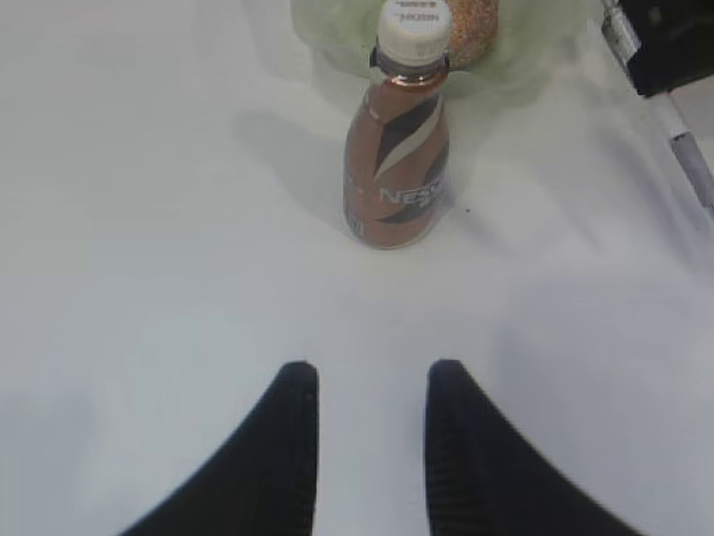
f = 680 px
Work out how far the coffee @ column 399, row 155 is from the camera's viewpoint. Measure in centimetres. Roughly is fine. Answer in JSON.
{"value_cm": 35}
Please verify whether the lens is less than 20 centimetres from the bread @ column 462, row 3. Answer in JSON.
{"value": false}
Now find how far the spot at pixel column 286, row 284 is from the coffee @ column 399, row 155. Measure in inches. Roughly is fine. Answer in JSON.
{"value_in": 4}
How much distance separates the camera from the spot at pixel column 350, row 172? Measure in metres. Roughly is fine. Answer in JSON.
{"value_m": 0.38}
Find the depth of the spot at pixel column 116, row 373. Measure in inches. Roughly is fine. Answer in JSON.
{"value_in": 15}
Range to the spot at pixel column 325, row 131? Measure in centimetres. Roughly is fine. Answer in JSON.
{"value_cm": 47}
